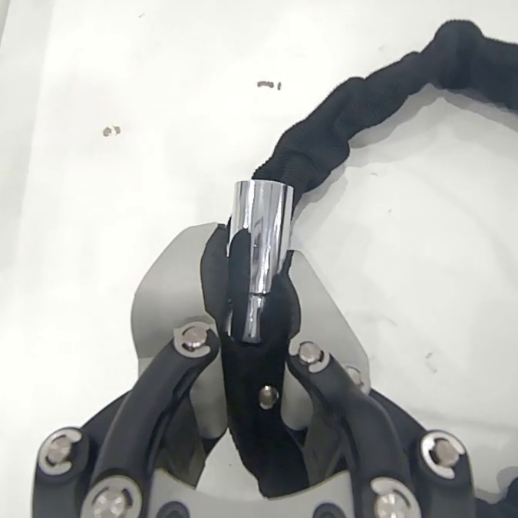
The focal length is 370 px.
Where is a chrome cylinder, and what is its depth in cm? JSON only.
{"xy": [262, 203], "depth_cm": 12.1}
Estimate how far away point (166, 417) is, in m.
0.074
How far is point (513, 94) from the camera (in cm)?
14.0
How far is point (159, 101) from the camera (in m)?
0.182
